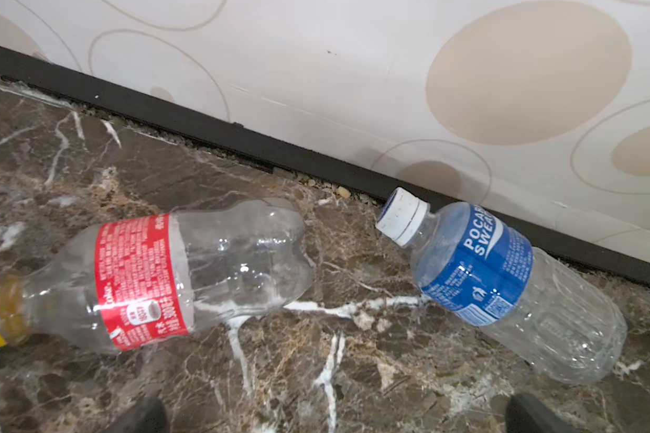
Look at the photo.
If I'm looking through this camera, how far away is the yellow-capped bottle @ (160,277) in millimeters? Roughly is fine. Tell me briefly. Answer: It's 159 mm away.
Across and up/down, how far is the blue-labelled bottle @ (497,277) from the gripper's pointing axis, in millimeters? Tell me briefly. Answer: The gripper should go 95 mm right and 34 mm down.
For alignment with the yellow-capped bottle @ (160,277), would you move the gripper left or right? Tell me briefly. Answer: left
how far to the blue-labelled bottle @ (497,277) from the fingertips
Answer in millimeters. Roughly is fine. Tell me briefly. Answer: approx 144 mm
